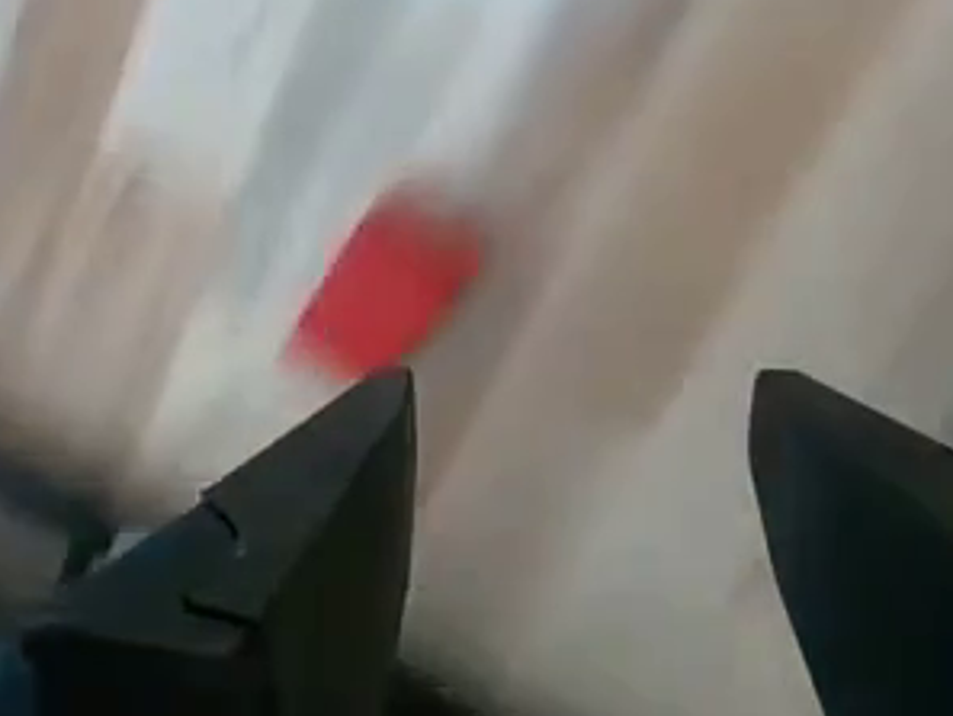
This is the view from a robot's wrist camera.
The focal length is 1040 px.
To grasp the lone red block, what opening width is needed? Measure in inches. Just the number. 1.3
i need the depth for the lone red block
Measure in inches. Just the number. 10.9
